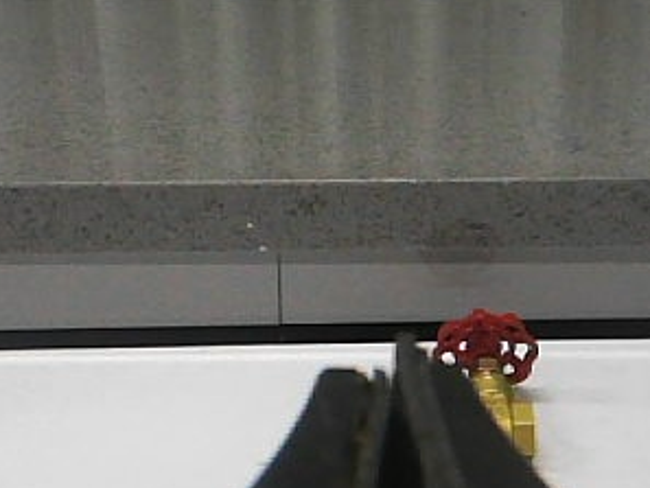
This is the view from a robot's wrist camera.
[request] Let me know the depth of the point at (425,281).
(A) 58cm
(B) 92cm
[reply] A
[request] Let me know the depth of the point at (49,257).
(A) 103cm
(B) 58cm
[reply] B
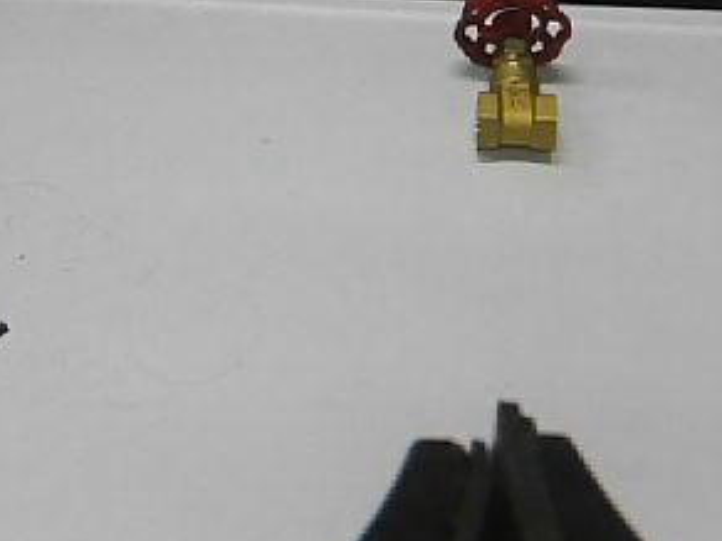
[request] Let me know the depth of the point at (478,312).
(A) 15cm
(B) 26cm
(C) 45cm
[reply] C
[request] Let me know the depth of the point at (377,226).
(A) 22cm
(B) 48cm
[reply] B
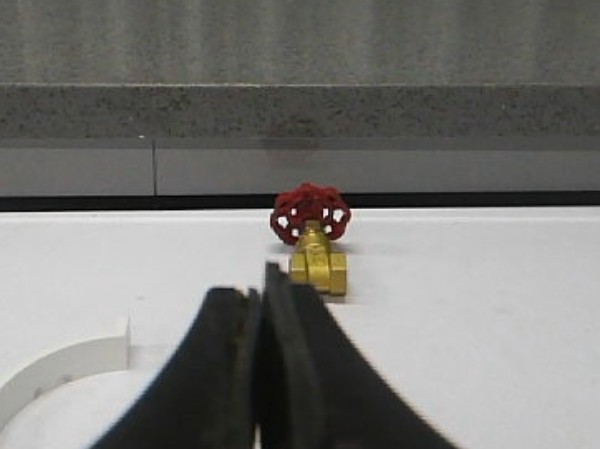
[request] Let me know the depth of the point at (270,227).
(A) 106cm
(B) 56cm
(C) 30cm
[reply] B
[request] Let me know the depth of the point at (227,292).
(A) 12cm
(B) 26cm
[reply] A
